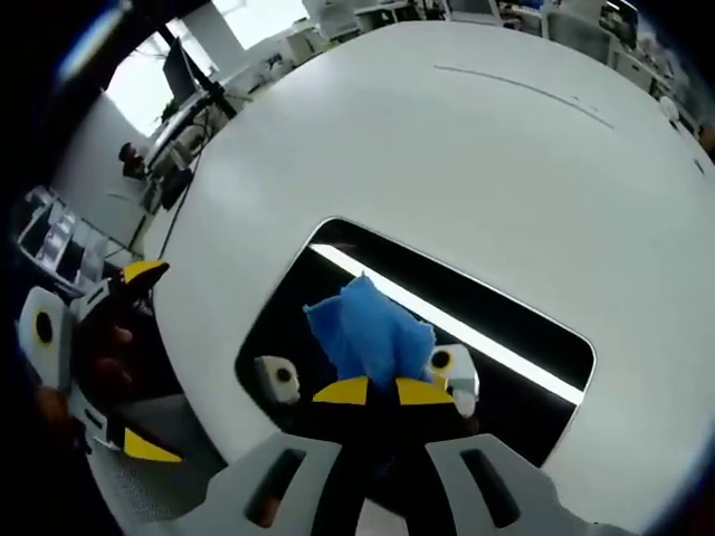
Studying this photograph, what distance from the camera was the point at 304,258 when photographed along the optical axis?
7.20 inches

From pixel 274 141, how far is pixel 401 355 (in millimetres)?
337

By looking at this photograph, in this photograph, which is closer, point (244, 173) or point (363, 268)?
point (363, 268)

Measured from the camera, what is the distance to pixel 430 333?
120 mm

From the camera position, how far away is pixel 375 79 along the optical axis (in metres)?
0.293

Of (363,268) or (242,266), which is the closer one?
(363,268)

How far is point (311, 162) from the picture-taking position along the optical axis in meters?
0.238

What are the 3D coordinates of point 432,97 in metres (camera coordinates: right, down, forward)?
(0.078, -0.226, 0.233)

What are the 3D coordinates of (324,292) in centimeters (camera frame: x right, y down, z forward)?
(-3.4, 1.3, 16.7)

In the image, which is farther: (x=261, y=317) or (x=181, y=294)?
(x=181, y=294)

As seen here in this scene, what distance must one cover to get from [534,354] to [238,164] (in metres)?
0.422

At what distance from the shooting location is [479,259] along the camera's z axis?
0.489ft

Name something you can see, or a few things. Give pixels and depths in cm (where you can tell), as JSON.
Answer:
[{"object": "dark rectangular mirror", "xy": [508, 324]}, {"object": "crumpled blue cleaning cloth", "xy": [366, 326], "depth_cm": 11.7}]

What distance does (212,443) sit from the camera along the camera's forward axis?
14.9 centimetres

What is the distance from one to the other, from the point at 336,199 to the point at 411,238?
3.20 inches

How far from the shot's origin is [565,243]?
132 millimetres

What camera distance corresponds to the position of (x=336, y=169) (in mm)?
220

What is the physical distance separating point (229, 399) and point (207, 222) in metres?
0.234
